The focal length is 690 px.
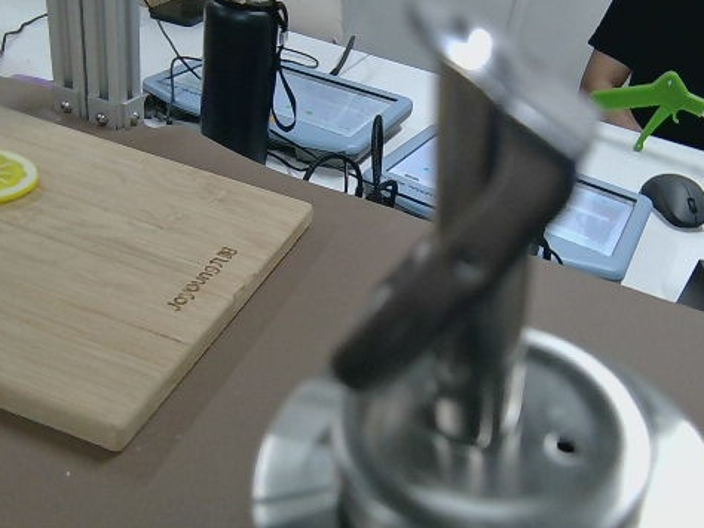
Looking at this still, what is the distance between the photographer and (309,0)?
1329 mm

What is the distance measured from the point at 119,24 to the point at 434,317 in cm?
46.8

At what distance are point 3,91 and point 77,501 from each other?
0.423 meters

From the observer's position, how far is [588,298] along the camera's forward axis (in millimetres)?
484

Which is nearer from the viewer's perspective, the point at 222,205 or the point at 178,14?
the point at 222,205

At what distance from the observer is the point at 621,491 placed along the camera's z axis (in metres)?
0.160

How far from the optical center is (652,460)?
18.4 cm

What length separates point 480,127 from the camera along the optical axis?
0.134m

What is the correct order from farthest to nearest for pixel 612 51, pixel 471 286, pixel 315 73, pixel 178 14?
pixel 612 51, pixel 178 14, pixel 315 73, pixel 471 286

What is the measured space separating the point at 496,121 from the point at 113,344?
0.892 ft

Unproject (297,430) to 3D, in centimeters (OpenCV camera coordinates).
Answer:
(-1.7, 5.1, 21.1)

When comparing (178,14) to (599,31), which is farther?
(599,31)

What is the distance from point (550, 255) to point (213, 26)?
37.7 centimetres

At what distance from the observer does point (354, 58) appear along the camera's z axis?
117.7 centimetres

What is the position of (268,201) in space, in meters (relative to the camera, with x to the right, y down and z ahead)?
(-0.059, -0.044, 0.492)

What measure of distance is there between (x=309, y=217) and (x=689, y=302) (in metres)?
0.382

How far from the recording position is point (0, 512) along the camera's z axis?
282 mm

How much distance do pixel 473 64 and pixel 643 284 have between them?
2.130 ft

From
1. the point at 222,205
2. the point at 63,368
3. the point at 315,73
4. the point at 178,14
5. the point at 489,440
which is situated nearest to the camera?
the point at 489,440

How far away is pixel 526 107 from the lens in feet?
0.426

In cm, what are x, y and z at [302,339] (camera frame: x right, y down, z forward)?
(-2.9, 4.4, 40.0)

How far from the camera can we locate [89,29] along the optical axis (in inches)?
21.08
